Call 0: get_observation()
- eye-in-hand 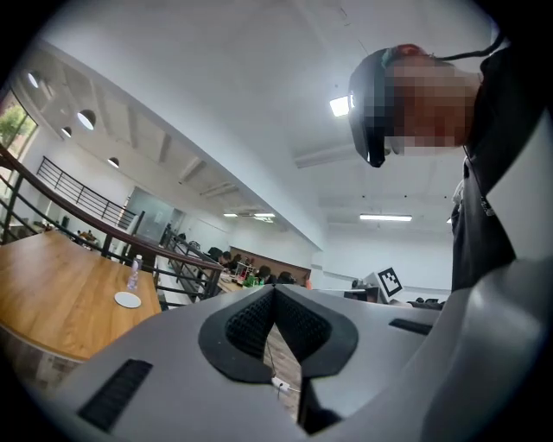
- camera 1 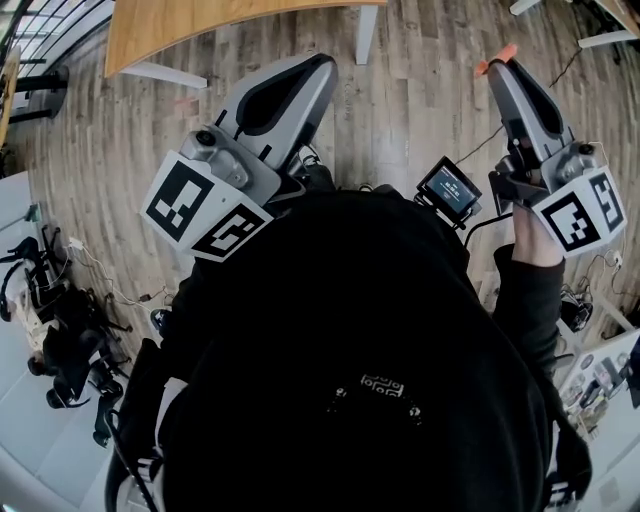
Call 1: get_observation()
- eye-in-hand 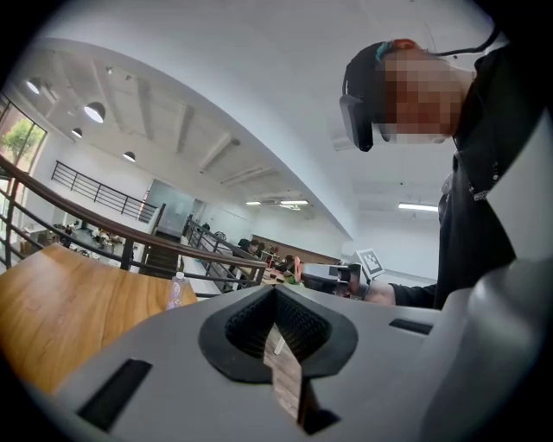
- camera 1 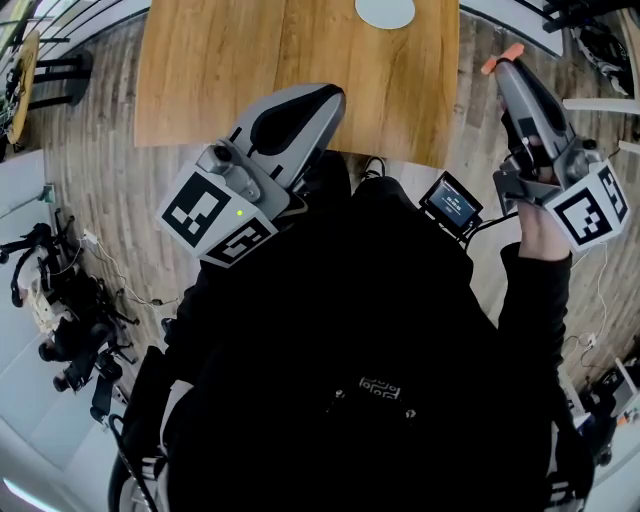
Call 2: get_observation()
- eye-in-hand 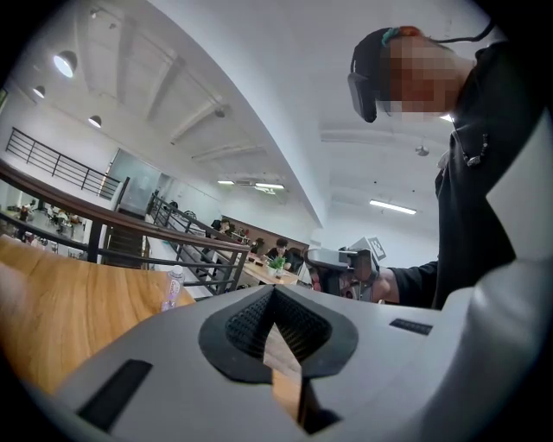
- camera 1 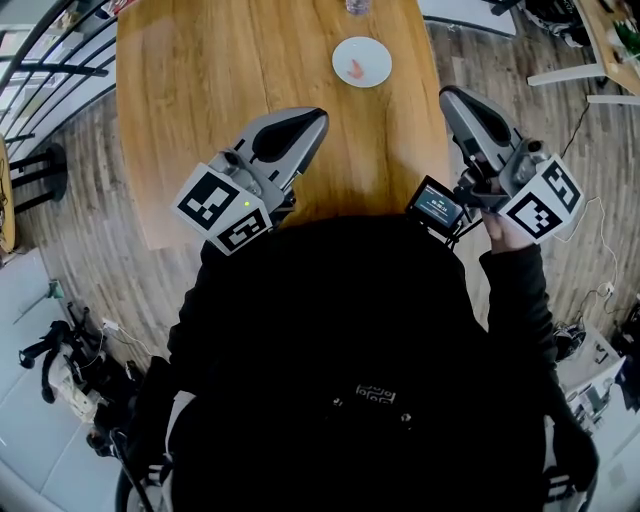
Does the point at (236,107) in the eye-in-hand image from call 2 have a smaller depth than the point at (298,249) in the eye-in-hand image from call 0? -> Yes.
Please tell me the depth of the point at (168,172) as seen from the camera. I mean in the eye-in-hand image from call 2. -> 14.4 feet.
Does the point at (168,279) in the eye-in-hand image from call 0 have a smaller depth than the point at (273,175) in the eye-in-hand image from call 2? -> Yes.
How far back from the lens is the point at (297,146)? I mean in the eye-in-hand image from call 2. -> 5.3 feet.
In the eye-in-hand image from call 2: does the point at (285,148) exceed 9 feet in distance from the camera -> No.
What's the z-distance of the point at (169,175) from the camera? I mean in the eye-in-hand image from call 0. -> 15.9 feet.
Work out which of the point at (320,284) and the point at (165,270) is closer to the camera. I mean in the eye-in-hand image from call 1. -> The point at (320,284).
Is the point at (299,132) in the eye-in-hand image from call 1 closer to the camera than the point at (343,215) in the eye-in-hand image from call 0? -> Yes.
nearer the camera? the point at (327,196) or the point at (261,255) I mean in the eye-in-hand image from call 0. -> The point at (327,196).
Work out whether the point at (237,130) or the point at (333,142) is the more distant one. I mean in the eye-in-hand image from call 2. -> The point at (237,130).
